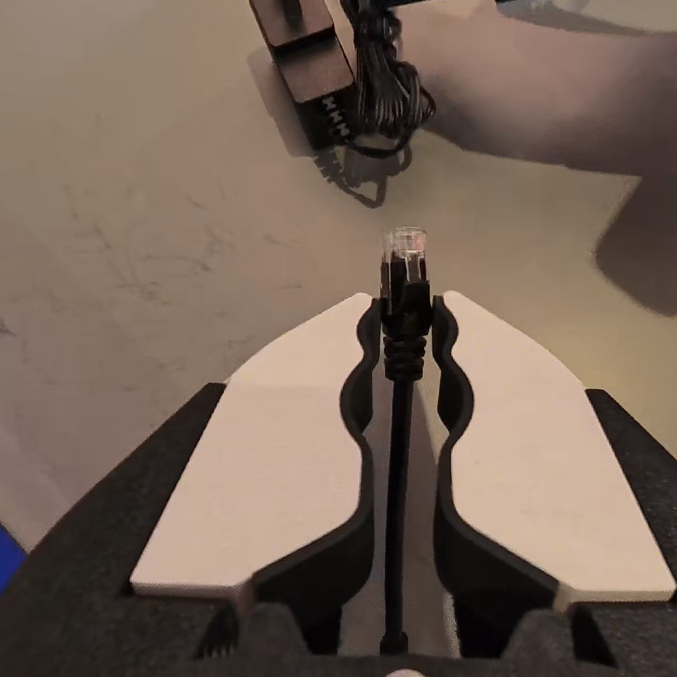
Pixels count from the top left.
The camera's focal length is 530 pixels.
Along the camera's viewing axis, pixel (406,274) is 132 millimetres out.
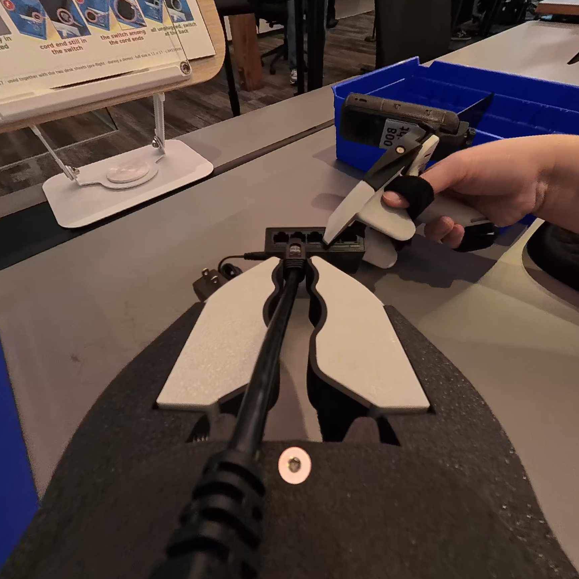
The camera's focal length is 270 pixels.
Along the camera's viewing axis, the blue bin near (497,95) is 377 millimetres out.
